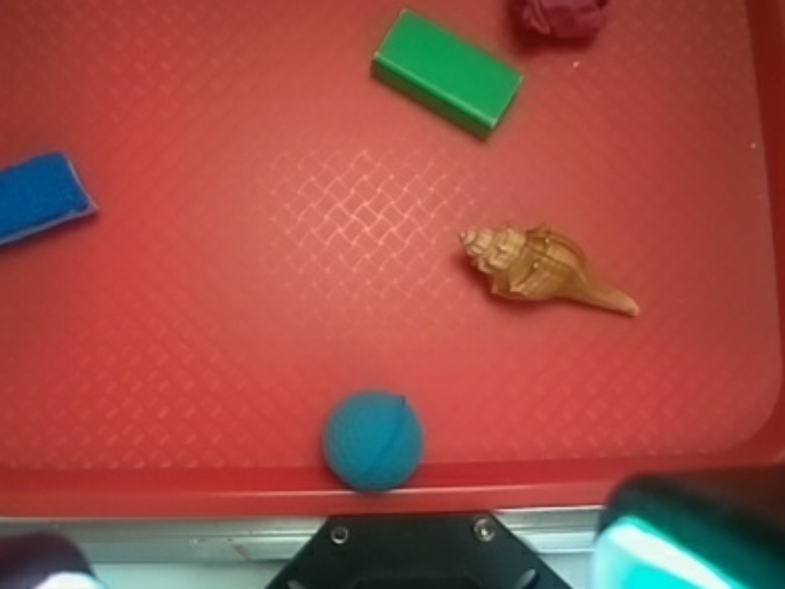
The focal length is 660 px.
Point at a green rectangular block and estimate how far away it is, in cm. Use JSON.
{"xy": [422, 60], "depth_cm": 28.0}
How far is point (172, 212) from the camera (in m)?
0.29
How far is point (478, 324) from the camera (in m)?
0.29
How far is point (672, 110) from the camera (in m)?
0.30
